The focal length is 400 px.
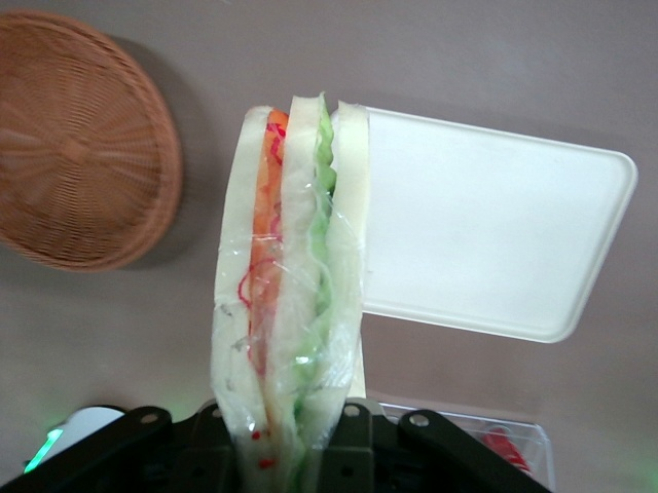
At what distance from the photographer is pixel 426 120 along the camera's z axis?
0.479 metres

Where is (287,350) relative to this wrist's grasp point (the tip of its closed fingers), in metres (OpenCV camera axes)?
(0.000, -0.026, -0.056)

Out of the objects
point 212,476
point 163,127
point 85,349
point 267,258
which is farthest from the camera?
point 85,349

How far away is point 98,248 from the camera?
1.714ft

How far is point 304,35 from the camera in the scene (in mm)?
458

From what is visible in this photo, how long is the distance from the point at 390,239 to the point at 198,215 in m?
0.258

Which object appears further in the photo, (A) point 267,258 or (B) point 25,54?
(B) point 25,54

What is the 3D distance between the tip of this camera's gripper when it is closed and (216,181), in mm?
406

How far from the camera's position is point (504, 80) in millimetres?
461

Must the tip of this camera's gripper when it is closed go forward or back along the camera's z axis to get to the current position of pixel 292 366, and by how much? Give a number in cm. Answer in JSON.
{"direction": "back", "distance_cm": 5.8}

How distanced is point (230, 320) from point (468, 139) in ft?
1.464

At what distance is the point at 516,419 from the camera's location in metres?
0.618

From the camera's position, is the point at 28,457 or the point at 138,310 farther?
the point at 28,457

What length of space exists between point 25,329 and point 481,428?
72.5 cm

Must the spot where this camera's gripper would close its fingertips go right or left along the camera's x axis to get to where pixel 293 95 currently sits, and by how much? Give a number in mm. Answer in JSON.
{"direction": "left", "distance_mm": 34}

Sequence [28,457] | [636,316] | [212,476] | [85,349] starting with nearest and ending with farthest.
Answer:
[212,476] → [636,316] → [85,349] → [28,457]

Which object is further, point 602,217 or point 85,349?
point 85,349

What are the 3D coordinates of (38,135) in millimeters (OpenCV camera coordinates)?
(-367, -146, 496)

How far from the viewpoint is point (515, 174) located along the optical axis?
1.619 feet

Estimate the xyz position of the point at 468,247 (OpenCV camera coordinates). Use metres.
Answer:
(0.181, -0.006, 0.528)

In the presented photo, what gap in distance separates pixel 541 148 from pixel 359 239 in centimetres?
44.7

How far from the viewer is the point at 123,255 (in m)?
0.501

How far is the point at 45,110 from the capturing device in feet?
1.591

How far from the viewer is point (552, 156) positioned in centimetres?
48.4

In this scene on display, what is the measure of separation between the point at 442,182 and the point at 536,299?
0.214 metres

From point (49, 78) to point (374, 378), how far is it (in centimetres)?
58.2

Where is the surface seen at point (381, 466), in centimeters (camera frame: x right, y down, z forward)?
(1.1, 4.7, 8.7)
